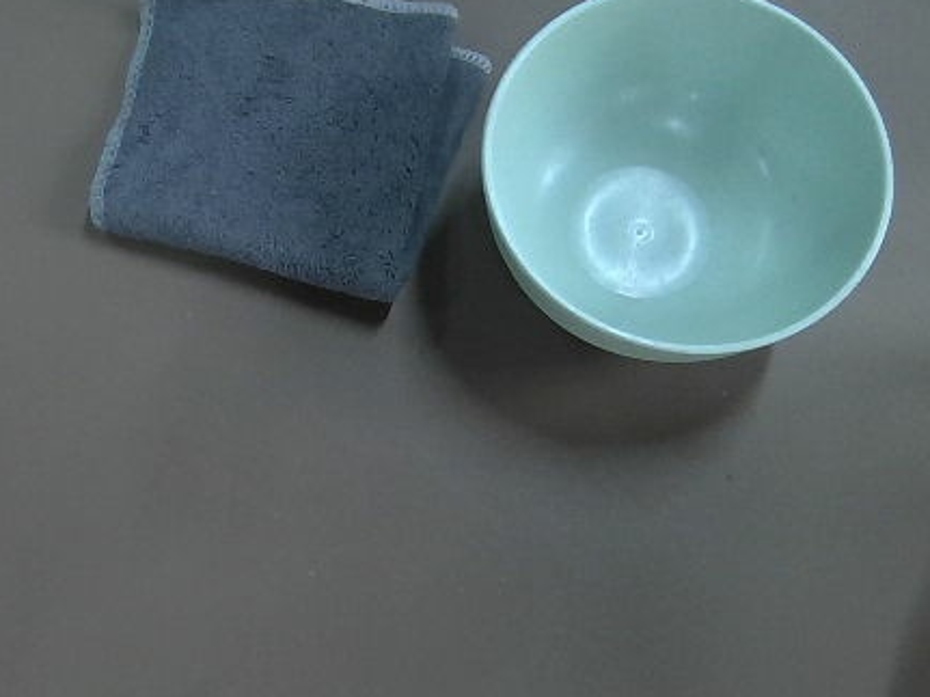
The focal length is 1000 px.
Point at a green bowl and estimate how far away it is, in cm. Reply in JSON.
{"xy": [687, 152], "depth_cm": 37.0}
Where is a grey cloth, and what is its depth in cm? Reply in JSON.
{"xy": [285, 139], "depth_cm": 38.2}
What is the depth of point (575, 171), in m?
0.370
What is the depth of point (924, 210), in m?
0.382
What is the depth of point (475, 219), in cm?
38.5
